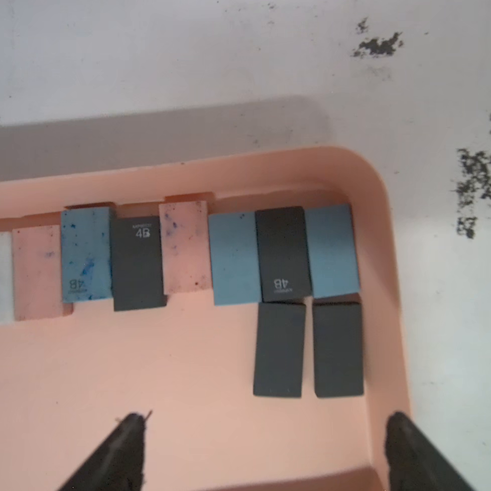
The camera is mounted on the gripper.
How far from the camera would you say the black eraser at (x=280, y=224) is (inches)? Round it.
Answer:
7
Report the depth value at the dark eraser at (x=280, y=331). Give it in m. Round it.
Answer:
0.17
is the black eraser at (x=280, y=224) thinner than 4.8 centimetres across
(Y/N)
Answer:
Y
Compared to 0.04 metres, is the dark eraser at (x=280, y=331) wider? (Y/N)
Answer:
N
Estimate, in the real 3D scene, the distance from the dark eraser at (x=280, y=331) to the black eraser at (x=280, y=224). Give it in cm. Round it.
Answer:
5
